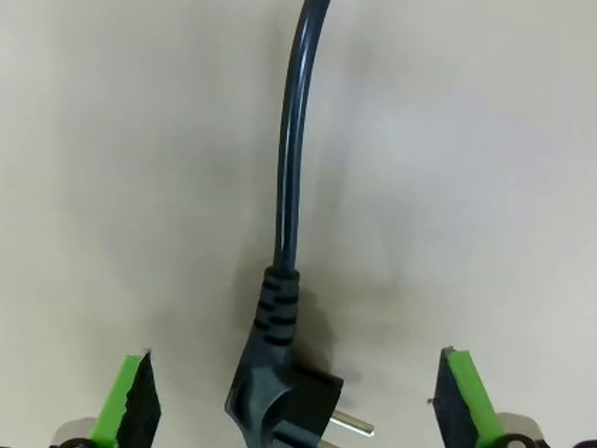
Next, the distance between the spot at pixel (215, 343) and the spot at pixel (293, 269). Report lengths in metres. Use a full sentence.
The real-world distance between the spot at pixel (215, 343) and the spot at pixel (293, 269) is approximately 0.044 metres.

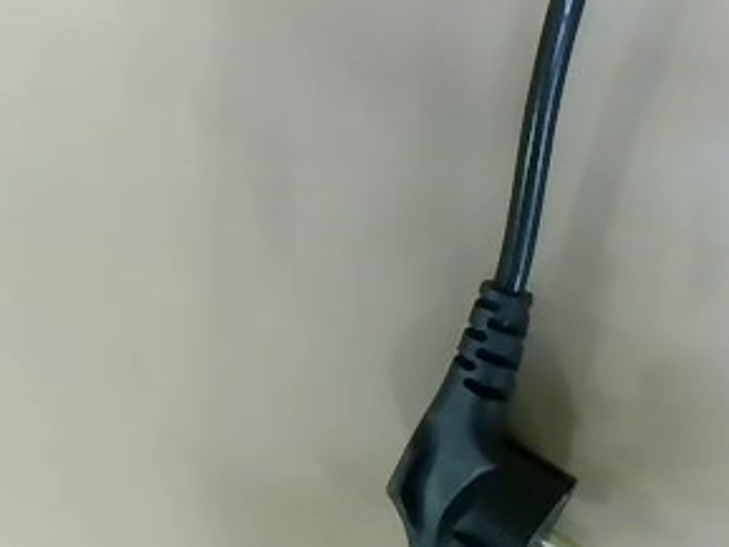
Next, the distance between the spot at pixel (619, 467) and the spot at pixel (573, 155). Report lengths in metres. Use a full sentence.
The real-world distance between the spot at pixel (619, 467) and the spot at pixel (573, 155) is approximately 0.071 metres.

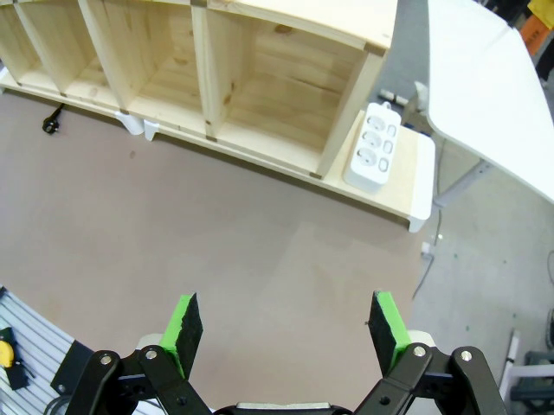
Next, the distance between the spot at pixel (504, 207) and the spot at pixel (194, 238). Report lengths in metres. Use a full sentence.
The real-world distance between the spot at pixel (504, 207) and the spot at pixel (194, 238) is approximately 2.142 metres.

